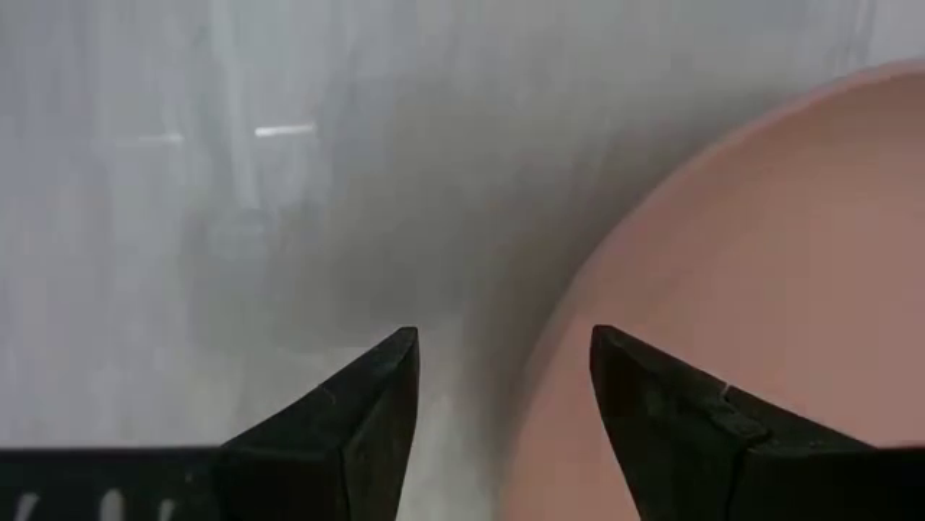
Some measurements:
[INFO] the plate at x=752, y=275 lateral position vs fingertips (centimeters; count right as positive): 7.3
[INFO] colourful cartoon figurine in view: NO
